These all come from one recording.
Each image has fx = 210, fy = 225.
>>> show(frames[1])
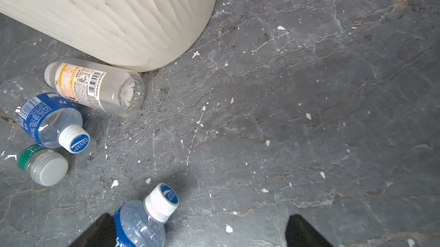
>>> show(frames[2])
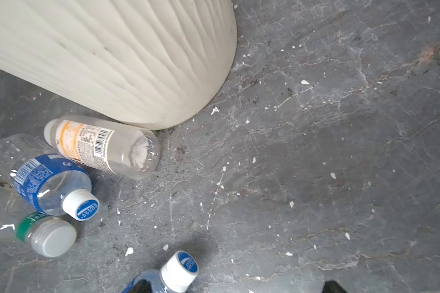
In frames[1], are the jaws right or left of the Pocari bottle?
right

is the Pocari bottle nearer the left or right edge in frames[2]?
left

